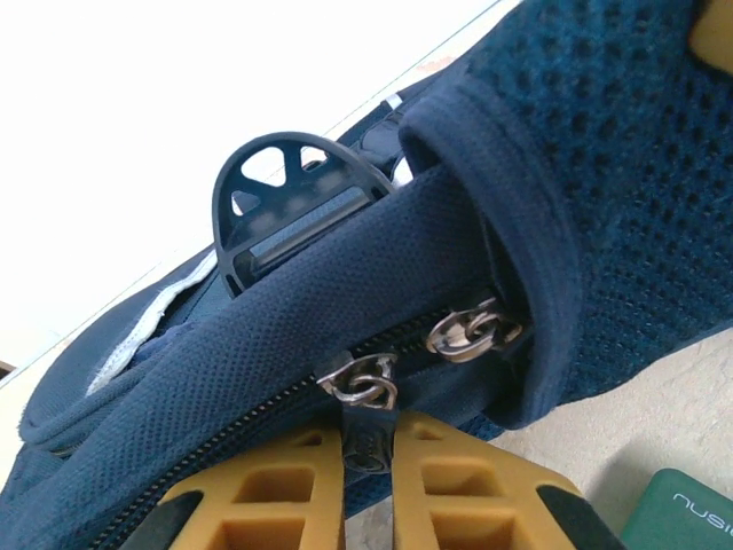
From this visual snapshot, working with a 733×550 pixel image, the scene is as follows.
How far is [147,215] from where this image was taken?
479 mm

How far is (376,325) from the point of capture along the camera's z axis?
0.07m

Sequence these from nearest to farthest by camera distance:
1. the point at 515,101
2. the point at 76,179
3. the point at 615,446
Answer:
the point at 515,101, the point at 615,446, the point at 76,179

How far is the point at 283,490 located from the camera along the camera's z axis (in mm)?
74

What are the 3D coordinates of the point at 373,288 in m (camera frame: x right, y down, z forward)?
(0.002, 0.002, 0.072)

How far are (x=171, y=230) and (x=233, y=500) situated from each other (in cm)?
48.5

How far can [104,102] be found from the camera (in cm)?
40.1

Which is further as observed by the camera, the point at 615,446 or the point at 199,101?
the point at 199,101

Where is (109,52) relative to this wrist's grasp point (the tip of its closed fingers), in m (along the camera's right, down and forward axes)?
(-0.220, -0.227, 0.290)

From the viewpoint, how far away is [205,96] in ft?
1.45

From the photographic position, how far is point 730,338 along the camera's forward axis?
8.04 inches

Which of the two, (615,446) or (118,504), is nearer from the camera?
(118,504)

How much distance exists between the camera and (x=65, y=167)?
16.31 inches

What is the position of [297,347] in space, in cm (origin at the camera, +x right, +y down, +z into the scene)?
(-1.0, 1.2, 7.2)

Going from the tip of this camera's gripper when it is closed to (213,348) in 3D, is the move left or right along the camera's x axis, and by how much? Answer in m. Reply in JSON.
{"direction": "left", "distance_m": 0.025}

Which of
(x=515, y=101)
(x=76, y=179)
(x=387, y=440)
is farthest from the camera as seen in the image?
(x=76, y=179)

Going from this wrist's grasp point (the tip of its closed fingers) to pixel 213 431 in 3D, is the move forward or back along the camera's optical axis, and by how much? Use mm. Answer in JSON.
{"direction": "back", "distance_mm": 22}

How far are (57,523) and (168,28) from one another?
432 mm

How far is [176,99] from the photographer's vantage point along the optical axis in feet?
1.41

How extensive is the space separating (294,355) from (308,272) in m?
0.01

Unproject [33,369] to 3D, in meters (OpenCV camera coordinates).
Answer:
(-0.330, 0.095, 0.446)

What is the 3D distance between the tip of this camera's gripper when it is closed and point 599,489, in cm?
15.3

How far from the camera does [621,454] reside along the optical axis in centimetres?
19.7

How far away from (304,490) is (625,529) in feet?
0.52

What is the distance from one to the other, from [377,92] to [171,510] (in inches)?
20.86
